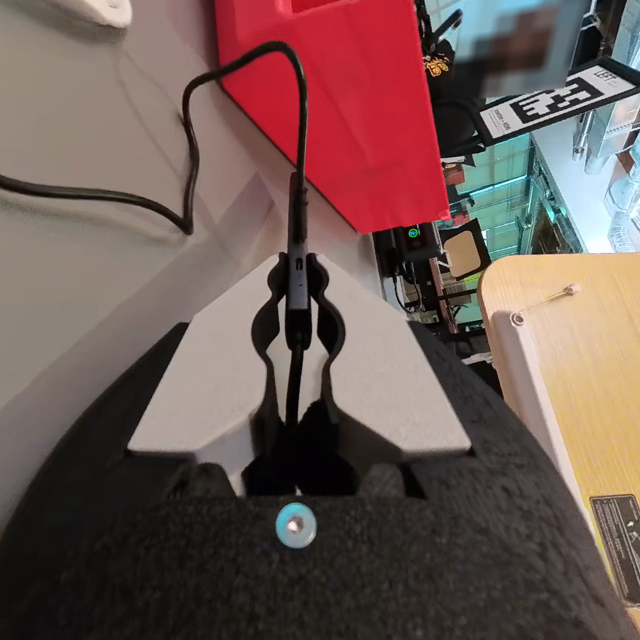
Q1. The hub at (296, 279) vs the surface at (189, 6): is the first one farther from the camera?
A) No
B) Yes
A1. A) No

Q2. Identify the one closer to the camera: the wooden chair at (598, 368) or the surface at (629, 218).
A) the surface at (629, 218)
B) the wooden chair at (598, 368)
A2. B) the wooden chair at (598, 368)

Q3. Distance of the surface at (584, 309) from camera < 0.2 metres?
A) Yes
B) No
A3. B) No

